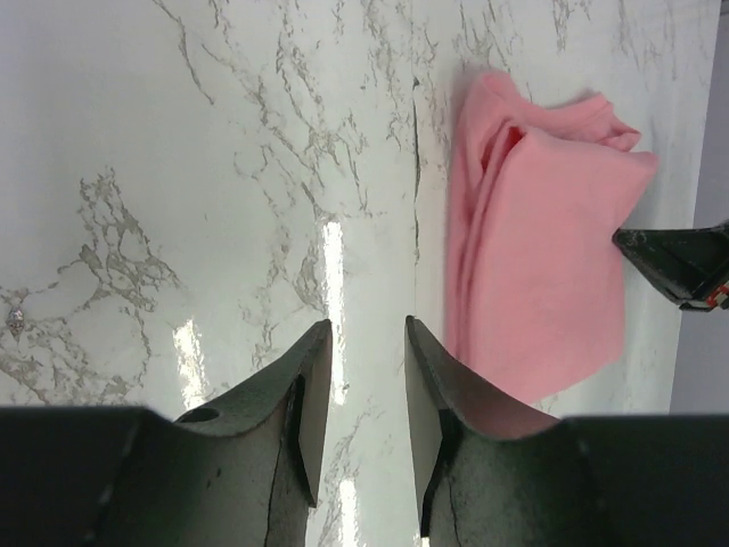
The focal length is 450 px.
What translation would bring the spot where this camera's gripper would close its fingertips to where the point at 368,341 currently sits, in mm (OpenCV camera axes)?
(0, 17, 93)

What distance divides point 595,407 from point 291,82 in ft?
1.427

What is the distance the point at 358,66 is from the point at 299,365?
163 mm

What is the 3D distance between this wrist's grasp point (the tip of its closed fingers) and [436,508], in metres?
0.076

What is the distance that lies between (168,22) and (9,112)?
0.060m

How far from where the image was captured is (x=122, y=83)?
15.2 centimetres

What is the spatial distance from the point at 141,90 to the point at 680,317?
26.84 inches

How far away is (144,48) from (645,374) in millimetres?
604

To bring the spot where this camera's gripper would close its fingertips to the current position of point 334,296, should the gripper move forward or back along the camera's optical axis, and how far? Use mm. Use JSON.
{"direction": "forward", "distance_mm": 74}

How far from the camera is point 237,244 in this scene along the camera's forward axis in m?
0.187

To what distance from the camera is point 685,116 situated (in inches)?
19.77

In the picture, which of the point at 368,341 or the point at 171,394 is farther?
the point at 368,341

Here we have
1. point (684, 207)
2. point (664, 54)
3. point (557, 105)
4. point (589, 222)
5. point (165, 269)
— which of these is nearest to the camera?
point (165, 269)

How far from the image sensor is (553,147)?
26.9 cm

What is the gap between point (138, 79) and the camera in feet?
0.507

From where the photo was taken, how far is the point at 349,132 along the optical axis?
21.4cm

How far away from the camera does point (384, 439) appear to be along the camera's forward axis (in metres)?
0.261

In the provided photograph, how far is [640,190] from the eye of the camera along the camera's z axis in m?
0.378

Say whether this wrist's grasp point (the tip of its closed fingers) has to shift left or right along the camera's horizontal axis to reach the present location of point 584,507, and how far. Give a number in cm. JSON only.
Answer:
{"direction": "right", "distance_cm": 1.7}

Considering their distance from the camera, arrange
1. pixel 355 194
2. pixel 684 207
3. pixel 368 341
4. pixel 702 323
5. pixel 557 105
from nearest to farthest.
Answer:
pixel 355 194 → pixel 368 341 → pixel 557 105 → pixel 684 207 → pixel 702 323

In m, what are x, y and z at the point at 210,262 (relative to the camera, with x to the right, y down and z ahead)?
(-0.065, -0.005, 0.180)

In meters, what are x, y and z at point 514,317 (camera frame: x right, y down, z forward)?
(0.095, 0.028, 0.297)

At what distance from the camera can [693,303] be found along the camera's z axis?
38.8 centimetres

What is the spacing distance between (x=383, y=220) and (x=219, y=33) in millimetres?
113

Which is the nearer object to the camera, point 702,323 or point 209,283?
point 209,283

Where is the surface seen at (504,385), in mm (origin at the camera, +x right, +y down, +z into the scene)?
(89, 75, 300)
